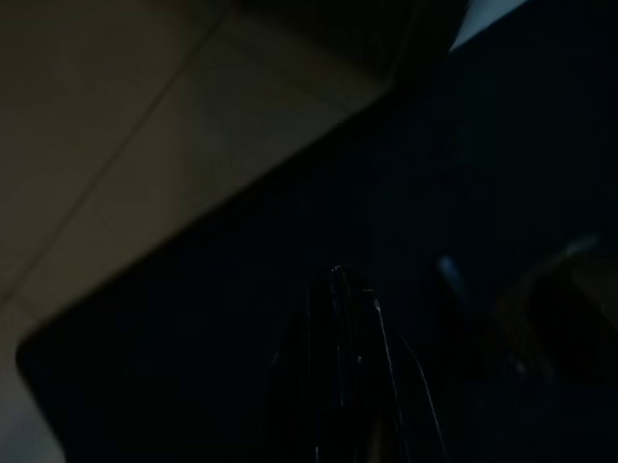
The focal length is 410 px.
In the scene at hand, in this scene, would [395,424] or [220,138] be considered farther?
[220,138]

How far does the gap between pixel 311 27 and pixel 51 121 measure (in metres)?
0.522

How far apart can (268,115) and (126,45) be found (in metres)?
0.311

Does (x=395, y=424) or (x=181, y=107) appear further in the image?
(x=181, y=107)

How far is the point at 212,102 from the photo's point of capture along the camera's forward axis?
0.775 metres

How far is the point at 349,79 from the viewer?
2.557ft

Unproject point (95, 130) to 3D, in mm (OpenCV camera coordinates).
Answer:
(-399, -190, 759)

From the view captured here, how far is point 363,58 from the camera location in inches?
30.32

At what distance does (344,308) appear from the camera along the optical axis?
0.266 ft

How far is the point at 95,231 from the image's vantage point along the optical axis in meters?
0.736

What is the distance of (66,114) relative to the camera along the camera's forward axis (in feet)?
2.493

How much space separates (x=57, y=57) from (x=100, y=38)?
0.289 ft

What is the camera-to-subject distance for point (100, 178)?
748 mm

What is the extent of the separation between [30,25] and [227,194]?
1.680 ft

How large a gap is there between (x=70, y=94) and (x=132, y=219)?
0.270 meters

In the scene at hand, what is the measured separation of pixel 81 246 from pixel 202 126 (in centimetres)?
31.1

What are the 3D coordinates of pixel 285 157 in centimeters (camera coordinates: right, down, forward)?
(-4.3, -13.7, 75.6)

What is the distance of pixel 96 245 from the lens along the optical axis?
730mm

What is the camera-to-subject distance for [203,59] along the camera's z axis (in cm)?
78.4

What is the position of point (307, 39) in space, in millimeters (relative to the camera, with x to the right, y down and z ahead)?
(-2, -378, 795)
